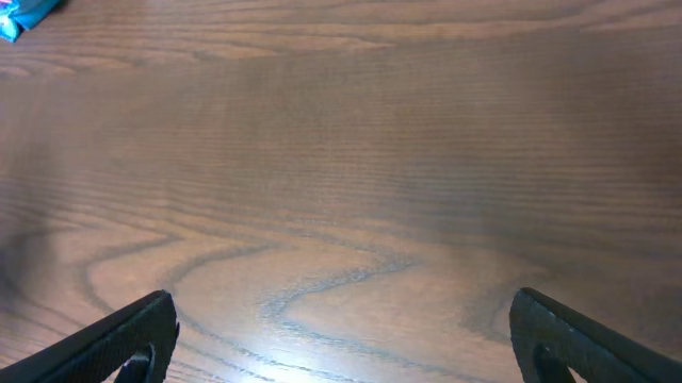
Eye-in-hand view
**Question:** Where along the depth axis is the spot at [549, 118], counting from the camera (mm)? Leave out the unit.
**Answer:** 241

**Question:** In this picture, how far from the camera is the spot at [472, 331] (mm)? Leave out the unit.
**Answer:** 213

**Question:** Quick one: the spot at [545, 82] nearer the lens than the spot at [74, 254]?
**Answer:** Yes.

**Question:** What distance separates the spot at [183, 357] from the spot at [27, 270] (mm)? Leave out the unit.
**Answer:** 199

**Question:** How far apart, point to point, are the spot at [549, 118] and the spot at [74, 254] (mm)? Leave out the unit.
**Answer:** 415

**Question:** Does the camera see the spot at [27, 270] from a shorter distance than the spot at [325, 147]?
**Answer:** No.

